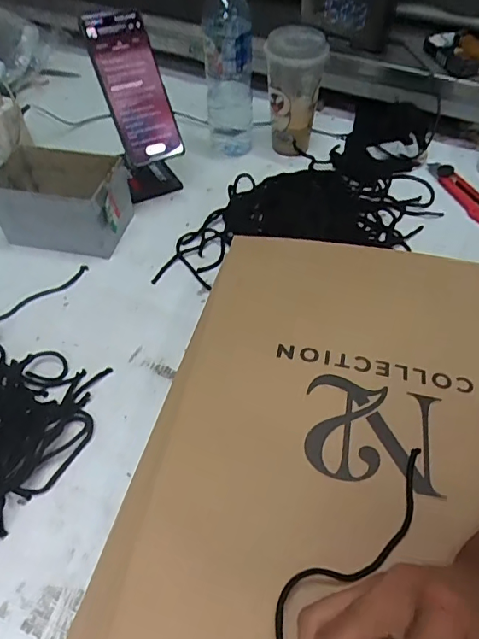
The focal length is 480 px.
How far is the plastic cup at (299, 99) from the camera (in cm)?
68.2
